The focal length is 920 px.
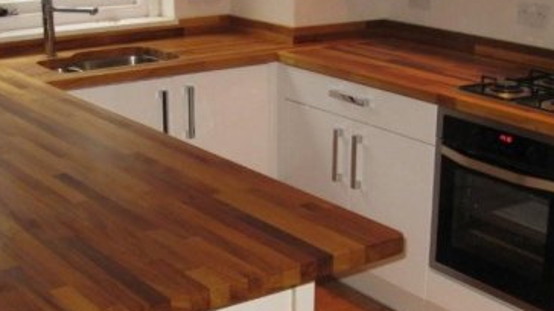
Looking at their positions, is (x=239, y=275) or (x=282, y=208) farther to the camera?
(x=282, y=208)

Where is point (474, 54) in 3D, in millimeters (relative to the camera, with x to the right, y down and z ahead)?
(786, -402, 3690)

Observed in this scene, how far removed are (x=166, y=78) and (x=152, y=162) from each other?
128cm

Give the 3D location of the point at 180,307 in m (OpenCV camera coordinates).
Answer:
(-0.16, 0.25, 1.49)

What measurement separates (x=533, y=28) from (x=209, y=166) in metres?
1.75

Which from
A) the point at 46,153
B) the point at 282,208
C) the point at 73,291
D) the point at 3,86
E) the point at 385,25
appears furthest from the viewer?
the point at 385,25

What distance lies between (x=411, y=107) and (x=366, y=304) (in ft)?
2.76

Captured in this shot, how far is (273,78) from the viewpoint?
3.76 meters

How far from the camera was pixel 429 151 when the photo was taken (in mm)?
3098

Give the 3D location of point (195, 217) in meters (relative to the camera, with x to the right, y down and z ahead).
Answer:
(-0.16, 0.12, 1.86)

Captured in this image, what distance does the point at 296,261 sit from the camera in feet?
5.37

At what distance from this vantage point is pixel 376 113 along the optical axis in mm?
3298

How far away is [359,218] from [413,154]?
136 cm

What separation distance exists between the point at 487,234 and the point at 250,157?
1165 millimetres

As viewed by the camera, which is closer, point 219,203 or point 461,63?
point 219,203

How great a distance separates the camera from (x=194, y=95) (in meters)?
3.56

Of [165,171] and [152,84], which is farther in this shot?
[152,84]

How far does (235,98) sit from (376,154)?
0.67 meters

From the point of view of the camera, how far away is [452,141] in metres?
2.99

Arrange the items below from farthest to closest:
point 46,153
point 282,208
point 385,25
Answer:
point 385,25
point 46,153
point 282,208

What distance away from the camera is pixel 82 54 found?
3.77 metres

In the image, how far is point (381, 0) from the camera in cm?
414

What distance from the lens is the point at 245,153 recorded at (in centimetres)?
375
